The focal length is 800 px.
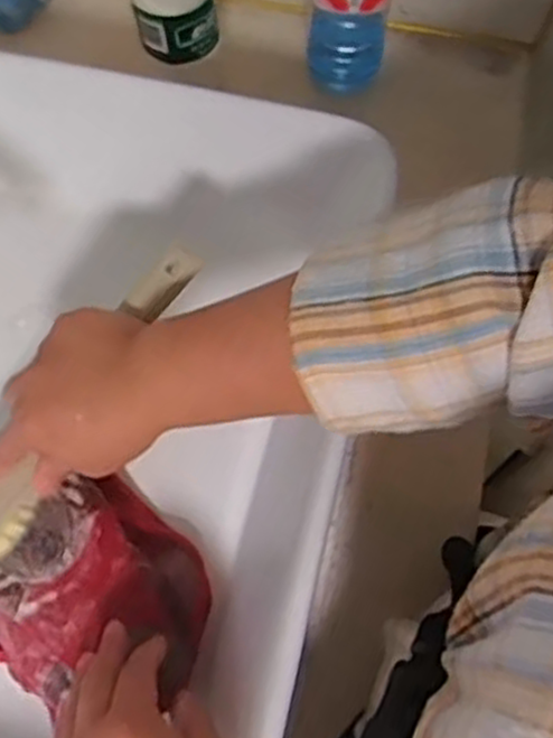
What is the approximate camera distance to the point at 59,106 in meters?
0.541

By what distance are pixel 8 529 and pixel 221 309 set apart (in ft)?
0.659

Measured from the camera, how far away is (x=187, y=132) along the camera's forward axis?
1.759ft

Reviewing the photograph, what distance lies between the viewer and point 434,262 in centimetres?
32.7

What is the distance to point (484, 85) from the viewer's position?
0.676 metres

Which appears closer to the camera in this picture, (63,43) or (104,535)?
(104,535)

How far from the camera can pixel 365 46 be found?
1.976 feet

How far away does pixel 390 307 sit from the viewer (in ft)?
1.088

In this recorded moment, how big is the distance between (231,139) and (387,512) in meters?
0.265

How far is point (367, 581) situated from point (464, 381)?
231mm

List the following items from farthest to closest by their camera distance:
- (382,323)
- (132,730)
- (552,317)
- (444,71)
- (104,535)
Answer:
(444,71), (104,535), (132,730), (382,323), (552,317)

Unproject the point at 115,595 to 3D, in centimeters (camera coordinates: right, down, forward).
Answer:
(-9.0, 12.3, 47.9)

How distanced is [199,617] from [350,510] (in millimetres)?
117

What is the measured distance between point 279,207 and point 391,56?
0.708ft

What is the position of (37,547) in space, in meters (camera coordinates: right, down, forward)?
(-0.138, 0.100, 0.492)

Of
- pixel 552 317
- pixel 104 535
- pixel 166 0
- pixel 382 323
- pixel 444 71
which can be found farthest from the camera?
pixel 444 71

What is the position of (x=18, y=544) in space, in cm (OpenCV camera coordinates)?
(-15.0, 9.9, 49.5)

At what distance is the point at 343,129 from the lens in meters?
0.500

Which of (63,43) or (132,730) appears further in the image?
(63,43)

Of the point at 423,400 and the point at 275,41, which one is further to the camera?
the point at 275,41

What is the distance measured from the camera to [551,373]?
31.2cm

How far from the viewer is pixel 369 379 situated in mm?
345

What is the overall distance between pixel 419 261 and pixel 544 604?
0.140m
